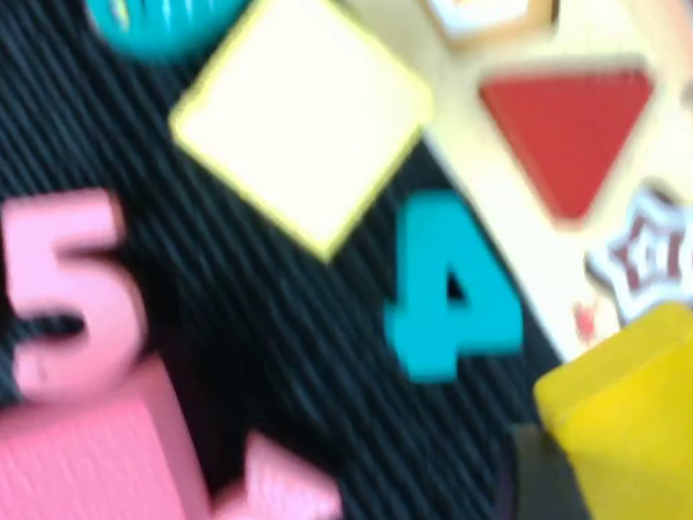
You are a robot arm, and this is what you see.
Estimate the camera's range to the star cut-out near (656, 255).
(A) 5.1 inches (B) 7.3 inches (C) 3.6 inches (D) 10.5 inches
B

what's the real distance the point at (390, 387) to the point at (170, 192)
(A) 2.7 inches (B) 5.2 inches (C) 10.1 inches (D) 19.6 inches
A

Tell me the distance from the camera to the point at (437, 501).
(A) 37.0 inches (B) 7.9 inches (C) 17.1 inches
B

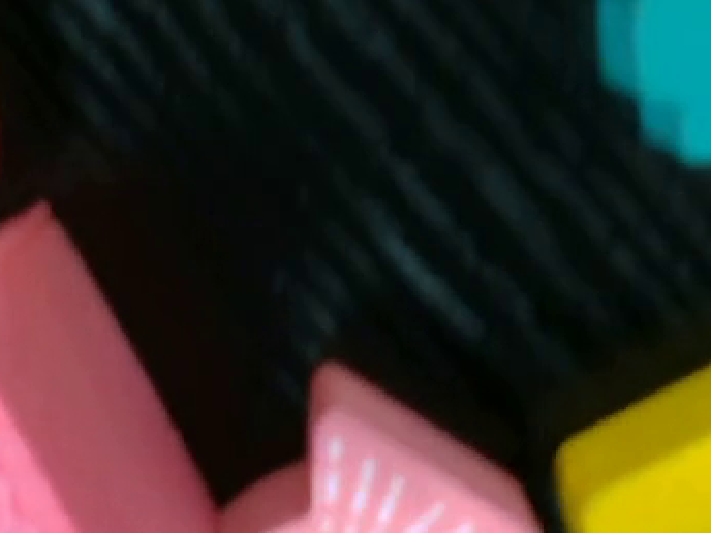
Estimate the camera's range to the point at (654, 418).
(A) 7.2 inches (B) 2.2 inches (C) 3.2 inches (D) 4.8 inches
D

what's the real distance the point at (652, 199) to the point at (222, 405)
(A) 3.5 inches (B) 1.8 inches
B

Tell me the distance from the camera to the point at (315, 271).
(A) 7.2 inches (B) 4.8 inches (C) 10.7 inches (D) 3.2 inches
B

